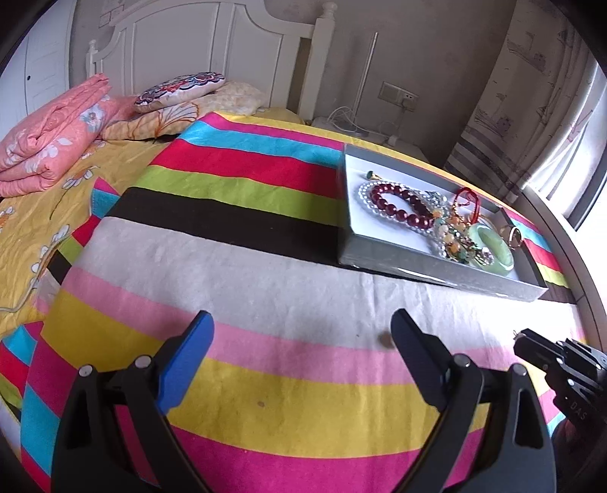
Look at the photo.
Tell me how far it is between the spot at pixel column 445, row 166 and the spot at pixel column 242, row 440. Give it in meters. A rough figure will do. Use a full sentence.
Taking depth into account, the spot at pixel column 445, row 166 and the spot at pixel column 242, row 440 are 1.00 m apart.

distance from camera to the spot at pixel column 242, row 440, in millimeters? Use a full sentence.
The estimated depth of the spot at pixel column 242, row 440 from the camera is 86 mm.

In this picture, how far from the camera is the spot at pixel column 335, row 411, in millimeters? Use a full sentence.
Along the camera's viewing axis, the spot at pixel column 335, row 411 is 105 mm out.

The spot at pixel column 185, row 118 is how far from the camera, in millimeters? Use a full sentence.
From where the picture was taken, the spot at pixel column 185, row 118 is about 583 mm away.

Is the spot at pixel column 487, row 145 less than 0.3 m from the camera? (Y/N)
N

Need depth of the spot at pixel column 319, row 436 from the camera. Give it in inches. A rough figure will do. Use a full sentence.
The estimated depth of the spot at pixel column 319, row 436 from the camera is 4 in.

